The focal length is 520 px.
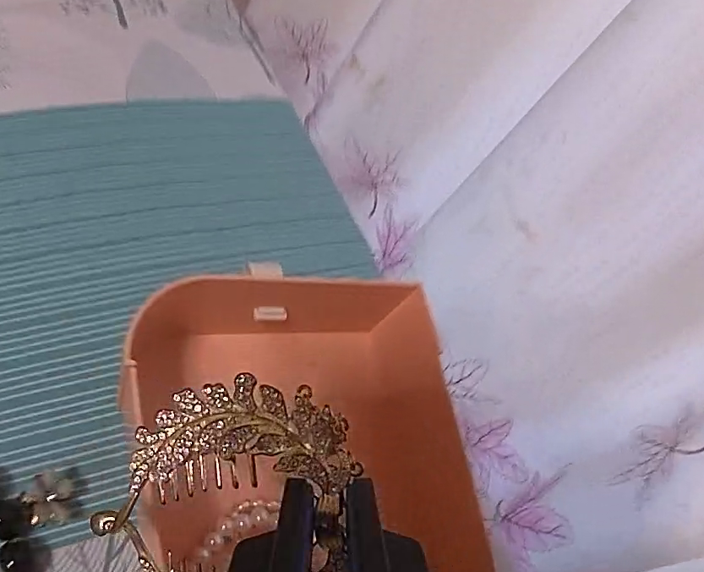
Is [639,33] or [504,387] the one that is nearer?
[639,33]

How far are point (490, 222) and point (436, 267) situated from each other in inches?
2.66

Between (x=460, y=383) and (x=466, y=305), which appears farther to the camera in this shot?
(x=460, y=383)

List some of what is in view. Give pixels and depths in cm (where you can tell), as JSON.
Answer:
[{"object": "gold rhinestone hair comb", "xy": [244, 433], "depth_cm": 12.7}, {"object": "pearl necklace", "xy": [244, 526]}, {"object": "orange tray", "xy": [413, 361], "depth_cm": 24.1}]

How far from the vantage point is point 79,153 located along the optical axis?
0.820 ft

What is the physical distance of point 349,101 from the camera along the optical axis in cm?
47.8

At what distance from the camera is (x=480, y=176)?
361 millimetres

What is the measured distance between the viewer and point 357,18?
49.0cm

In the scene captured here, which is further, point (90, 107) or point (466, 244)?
point (466, 244)

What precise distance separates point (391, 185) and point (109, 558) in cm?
47.0

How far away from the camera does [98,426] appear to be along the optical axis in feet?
0.614

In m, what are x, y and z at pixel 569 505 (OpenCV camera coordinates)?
(0.168, 0.162, 0.346)

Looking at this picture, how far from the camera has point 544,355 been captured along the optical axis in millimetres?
376

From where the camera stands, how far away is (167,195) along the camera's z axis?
0.263m

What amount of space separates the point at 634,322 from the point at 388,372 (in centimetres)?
18.4

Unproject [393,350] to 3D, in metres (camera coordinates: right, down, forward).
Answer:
(0.021, 0.032, 0.255)

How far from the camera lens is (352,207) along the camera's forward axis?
1.924 ft

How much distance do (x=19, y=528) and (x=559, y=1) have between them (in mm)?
426
